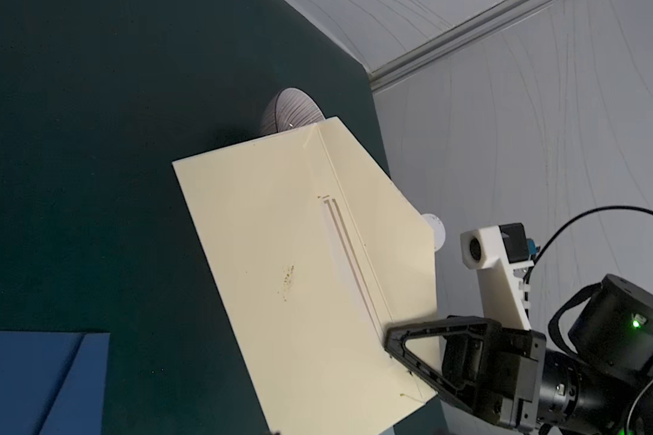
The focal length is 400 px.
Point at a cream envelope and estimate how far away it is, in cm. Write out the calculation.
Position in the image: (314, 236)
Edges: (278, 133), (386, 427)
Apparent size = sqrt((386 - 278)**2 + (427 - 133)**2) = 313 px
True size ~ 21.0 cm
Distance from the camera = focal length * true size / apparent size = 400 * 21.0 / 313 = 26.8 cm
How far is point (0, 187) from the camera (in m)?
0.24
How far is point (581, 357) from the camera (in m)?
0.32
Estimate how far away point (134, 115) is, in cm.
33.2
